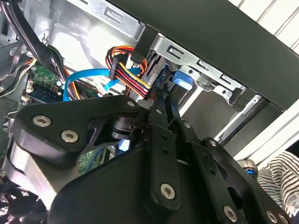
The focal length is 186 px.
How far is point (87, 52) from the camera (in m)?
0.294
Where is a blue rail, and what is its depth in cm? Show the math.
Location: (182, 79)
Opposite edges: (174, 75), (192, 85)
Span in pixels = sqrt((192 - 174)^2 + (85 - 75)^2) = 21 px
Real span: about 1.7 cm
Distance = focal length * real span / span in pixels = 186 * 1.7 / 21 = 15.1 cm
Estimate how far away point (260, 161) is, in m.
0.432
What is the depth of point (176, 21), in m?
0.114
